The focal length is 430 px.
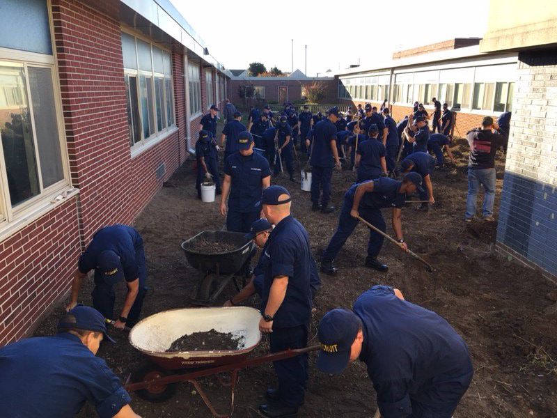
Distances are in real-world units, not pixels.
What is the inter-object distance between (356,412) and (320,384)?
0.48 metres

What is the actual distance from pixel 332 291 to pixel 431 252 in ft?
7.82

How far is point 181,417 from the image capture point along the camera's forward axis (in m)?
3.65

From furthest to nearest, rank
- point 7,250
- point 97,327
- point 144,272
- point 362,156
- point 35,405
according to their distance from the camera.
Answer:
point 362,156 → point 144,272 → point 7,250 → point 97,327 → point 35,405

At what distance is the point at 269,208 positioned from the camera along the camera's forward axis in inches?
139

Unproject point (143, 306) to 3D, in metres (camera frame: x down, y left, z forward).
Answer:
(1.21, 1.69, 5.35)

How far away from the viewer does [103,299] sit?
417 cm

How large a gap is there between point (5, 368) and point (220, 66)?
80.4 ft

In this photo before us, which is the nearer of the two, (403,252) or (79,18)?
(79,18)

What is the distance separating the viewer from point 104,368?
2.28 metres

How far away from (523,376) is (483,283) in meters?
2.19

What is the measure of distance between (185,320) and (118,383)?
185cm

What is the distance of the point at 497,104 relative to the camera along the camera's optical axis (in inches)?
660

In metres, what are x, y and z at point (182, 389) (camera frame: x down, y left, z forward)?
(1.66, 0.89, 3.94)

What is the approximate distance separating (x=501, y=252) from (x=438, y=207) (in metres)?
3.18

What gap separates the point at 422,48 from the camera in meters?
38.4

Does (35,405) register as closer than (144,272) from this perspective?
Yes

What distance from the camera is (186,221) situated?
882 centimetres

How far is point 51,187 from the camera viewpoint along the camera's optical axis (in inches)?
195

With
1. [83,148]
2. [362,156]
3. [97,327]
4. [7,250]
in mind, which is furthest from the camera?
[362,156]

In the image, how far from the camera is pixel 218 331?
420 cm

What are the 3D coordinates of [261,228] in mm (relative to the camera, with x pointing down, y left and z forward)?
(180, 161, 4039)

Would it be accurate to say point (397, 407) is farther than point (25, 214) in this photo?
No
